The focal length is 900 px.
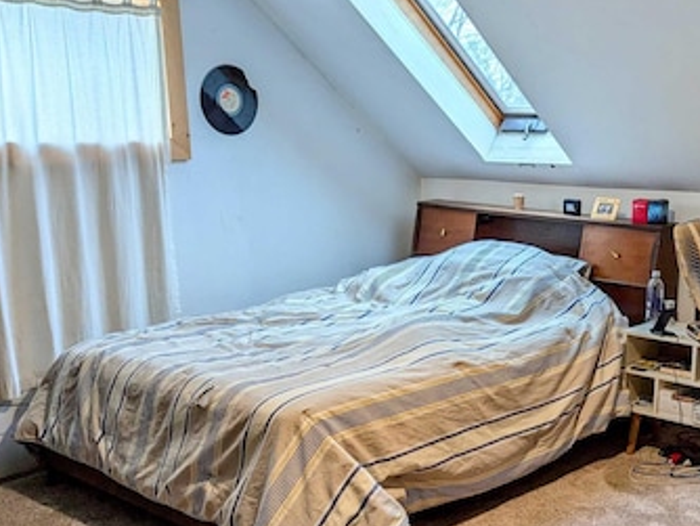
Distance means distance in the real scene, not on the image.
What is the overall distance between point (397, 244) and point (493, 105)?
0.96m

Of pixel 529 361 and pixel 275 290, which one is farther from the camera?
pixel 275 290

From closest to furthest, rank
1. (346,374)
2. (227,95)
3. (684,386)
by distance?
(346,374)
(684,386)
(227,95)

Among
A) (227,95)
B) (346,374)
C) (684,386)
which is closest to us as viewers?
(346,374)

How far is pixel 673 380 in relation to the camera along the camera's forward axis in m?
3.54

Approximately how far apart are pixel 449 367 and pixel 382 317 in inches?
30.1

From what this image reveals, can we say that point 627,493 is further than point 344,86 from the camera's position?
No

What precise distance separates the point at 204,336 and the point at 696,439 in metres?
2.17

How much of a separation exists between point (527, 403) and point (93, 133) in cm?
206

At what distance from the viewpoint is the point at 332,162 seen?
4.81m

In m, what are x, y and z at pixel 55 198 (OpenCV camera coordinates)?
(-1.16, -0.25, 3.84)

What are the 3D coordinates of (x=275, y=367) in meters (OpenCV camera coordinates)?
(-0.25, 0.36, 3.09)

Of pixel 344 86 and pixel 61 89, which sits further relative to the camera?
pixel 344 86

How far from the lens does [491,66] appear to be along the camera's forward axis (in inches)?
176

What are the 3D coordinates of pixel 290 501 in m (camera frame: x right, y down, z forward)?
(-0.17, 0.68, 2.57)

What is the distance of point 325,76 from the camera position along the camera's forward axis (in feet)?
15.6

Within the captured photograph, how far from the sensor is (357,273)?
4996mm

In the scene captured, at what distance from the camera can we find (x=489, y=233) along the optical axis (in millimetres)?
4627

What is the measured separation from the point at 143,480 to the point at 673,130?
2.51 metres

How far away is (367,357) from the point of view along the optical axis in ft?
10.6

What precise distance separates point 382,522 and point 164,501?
0.81 metres

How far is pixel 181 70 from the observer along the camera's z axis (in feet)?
13.7

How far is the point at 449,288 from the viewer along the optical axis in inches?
162
